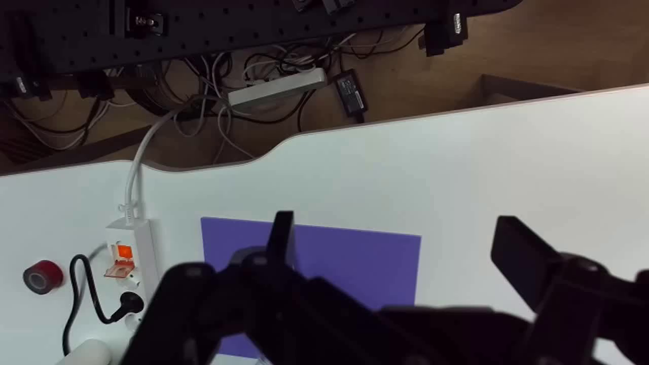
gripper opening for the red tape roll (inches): 2
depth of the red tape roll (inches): 24
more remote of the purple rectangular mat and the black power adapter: black power adapter
